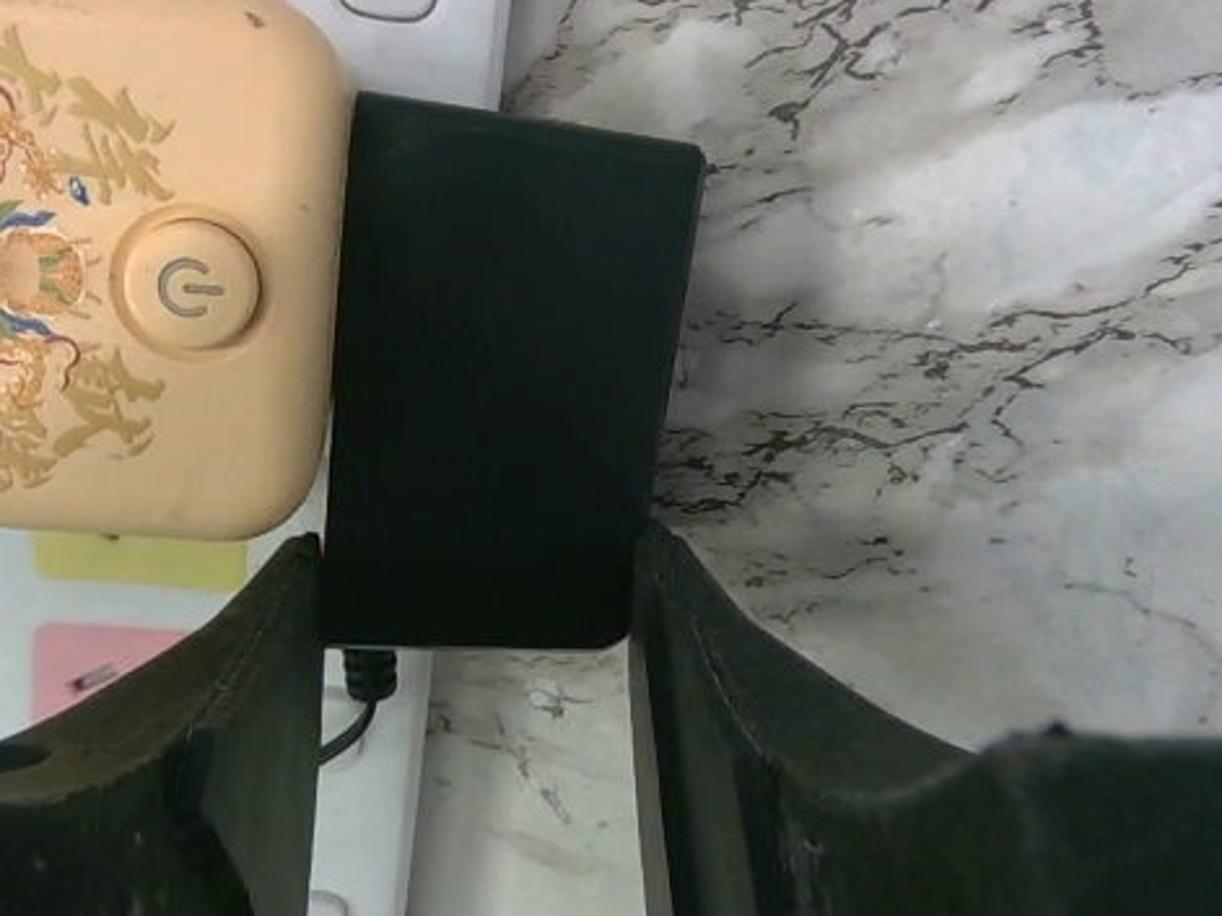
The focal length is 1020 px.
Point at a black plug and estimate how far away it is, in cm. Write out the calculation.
Location: (509, 320)
Edge pixels: (452, 647), (534, 119)
Size in pixels = √((534 − 452)² + (647 − 119)²) = 534 px
Actual size ≈ 7.2 cm
Depth = focal length × actual size / size in pixels = 1020 × 7.2 / 534 = 13.8 cm
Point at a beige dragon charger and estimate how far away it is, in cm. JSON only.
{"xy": [29, 229], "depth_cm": 10.7}
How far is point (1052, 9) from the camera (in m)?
0.134
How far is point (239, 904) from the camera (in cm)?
8.9
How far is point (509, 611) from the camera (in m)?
0.143
